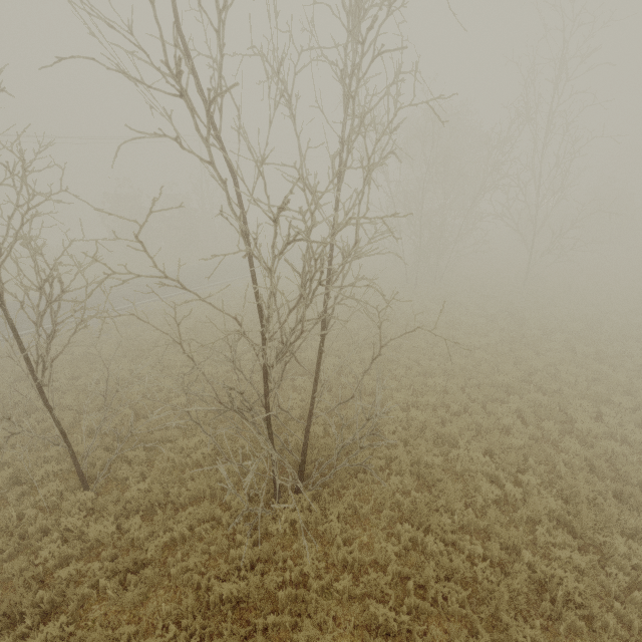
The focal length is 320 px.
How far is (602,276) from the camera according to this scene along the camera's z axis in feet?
80.0

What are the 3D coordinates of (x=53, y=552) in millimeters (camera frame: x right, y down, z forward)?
(-5504, 4761, 6609)

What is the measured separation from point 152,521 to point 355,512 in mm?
4778

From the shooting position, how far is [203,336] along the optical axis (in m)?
15.5

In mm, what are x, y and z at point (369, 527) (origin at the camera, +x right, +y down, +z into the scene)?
(1112, 4711, 7336)

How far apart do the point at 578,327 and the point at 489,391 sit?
27.6ft

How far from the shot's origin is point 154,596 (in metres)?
6.15

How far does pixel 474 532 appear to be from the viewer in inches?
283

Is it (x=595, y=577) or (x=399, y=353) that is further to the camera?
(x=399, y=353)

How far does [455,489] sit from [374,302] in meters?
13.0

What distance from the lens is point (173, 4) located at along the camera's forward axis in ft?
15.5

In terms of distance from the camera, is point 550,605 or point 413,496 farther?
point 413,496

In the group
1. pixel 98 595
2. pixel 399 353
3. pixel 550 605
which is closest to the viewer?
pixel 550 605

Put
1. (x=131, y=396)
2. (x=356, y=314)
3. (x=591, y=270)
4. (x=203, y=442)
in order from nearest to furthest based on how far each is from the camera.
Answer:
1. (x=203, y=442)
2. (x=131, y=396)
3. (x=356, y=314)
4. (x=591, y=270)

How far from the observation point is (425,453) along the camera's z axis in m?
8.63

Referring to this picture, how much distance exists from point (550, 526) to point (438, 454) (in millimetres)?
2682

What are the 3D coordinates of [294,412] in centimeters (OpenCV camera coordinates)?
(-87, 301, 1053)

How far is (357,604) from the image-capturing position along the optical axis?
5.88m

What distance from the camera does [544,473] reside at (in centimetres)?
828

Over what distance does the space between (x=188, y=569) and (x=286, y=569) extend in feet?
6.48

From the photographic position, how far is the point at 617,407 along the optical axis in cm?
1064

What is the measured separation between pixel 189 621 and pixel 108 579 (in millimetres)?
1933

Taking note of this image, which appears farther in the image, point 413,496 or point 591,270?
point 591,270
